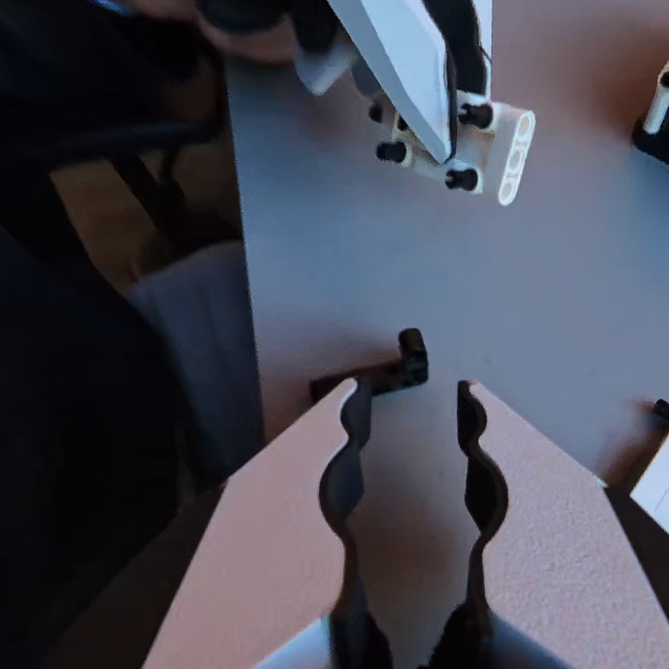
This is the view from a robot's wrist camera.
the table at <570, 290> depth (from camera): 0.183 m.
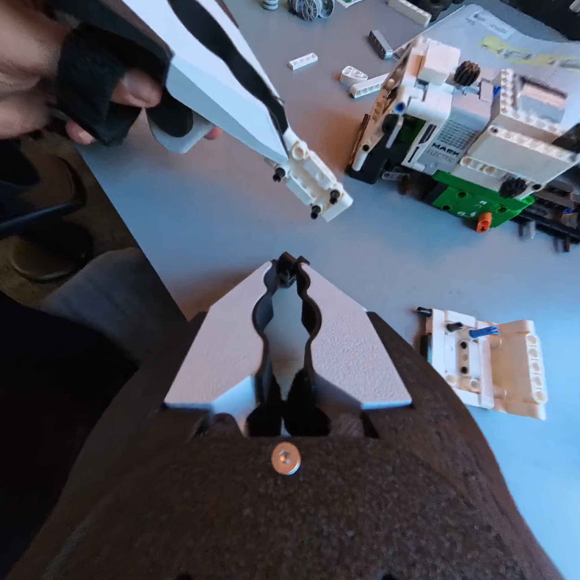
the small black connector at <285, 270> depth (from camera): 0.150 m.
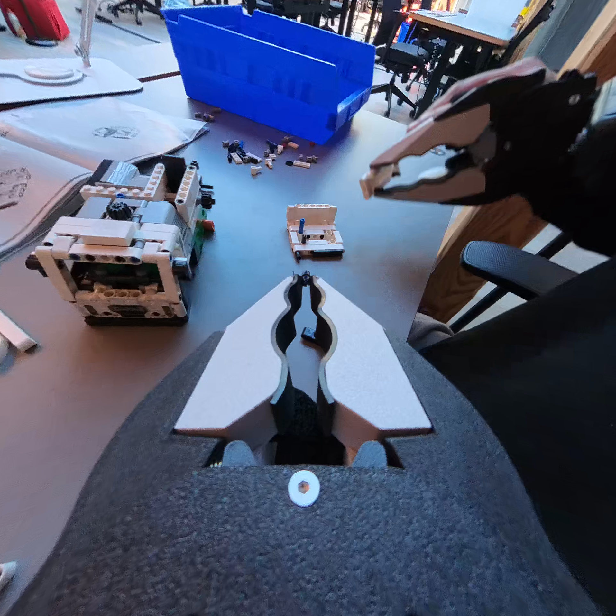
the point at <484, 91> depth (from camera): 0.201 m.
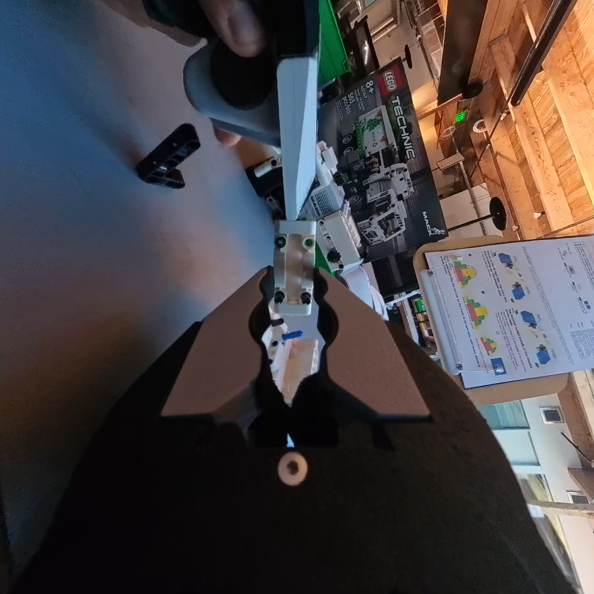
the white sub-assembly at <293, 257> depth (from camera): 0.145 m.
